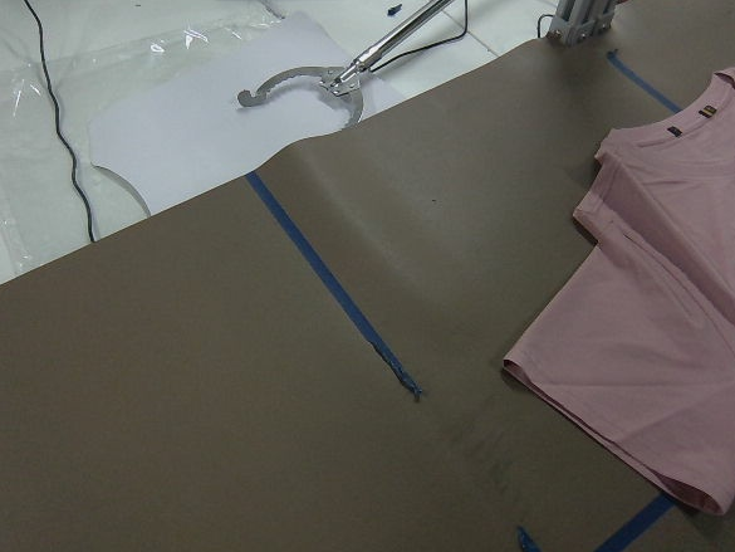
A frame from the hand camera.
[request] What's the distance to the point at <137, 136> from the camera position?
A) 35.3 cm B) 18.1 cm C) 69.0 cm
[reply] C
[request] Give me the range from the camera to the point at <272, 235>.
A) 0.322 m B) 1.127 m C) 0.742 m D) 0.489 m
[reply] D
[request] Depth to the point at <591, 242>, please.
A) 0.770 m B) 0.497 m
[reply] B
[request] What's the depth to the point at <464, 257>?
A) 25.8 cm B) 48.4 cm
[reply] B
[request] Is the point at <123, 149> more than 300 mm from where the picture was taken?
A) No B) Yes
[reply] B
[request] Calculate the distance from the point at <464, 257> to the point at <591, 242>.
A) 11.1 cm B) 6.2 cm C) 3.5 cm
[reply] A
